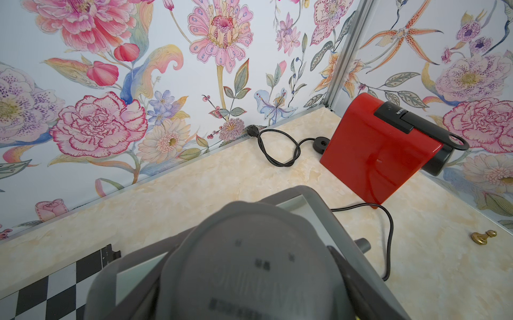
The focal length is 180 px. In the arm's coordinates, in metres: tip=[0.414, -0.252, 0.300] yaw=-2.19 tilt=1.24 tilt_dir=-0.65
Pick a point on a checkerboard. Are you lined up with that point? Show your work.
Checkerboard: at (52, 299)
Where the gripper would land if lowered straight down: (242, 315)
Offset right in the image ≈ -0.289 m
Offset up in the image ≈ 0.014 m
Image right, in the arm's axes = (cos(yaw), sin(yaw)) = (cos(-2.19), sin(-2.19)) = (-0.580, -0.814)
Image up, in the arm's axes = (-sin(yaw), cos(yaw)) = (0.814, -0.580)
Move = offset right * image right + offset up * image up = -0.289 * (-0.580, -0.814) + 0.014 * (0.814, -0.580) = (0.179, 0.227) m
New position = tip + move = (0.414, -0.252) + (0.179, 0.227) = (0.593, -0.025) m
Length of the move = sqrt(0.179^2 + 0.227^2) = 0.289 m
Lined up (within 0.02 m)? 0.289 >= 0.02, so no
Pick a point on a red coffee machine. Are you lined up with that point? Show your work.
Red coffee machine: at (383, 143)
Where the gripper would land if lowered straight down: (242, 315)
Offset right in the image ≈ 0.286 m
Offset up in the image ≈ 0.252 m
Image right, in the arm's axes = (cos(yaw), sin(yaw)) = (cos(-2.19), sin(-2.19)) = (-0.580, -0.814)
Image up, in the arm's axes = (-sin(yaw), cos(yaw)) = (0.814, -0.580)
Move = offset right * image right + offset up * image up = 0.286 * (-0.580, -0.814) + 0.252 * (0.814, -0.580) = (0.039, -0.379) m
New position = tip + move = (0.414, -0.252) + (0.039, -0.379) = (0.453, -0.631) m
Length of the move = sqrt(0.039^2 + (-0.379)^2) = 0.381 m
Lined up (within 0.02 m)? 0.381 >= 0.02, so no
